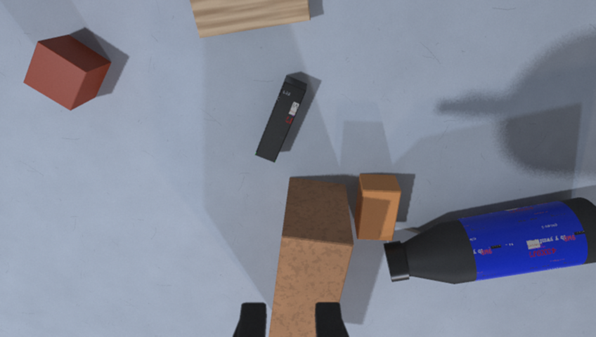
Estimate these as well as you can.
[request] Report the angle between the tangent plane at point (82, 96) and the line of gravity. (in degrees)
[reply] ~0 degrees.
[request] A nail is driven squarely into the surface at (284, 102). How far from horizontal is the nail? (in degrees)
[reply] ~90 degrees.
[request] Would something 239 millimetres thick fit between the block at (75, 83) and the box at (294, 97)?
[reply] Nope.
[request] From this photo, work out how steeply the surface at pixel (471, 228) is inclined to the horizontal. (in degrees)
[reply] ~79 degrees.
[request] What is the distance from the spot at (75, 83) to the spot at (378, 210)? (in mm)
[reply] ~214 millimetres.
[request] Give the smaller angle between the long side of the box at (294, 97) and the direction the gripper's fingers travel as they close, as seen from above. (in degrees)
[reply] ~68 degrees.
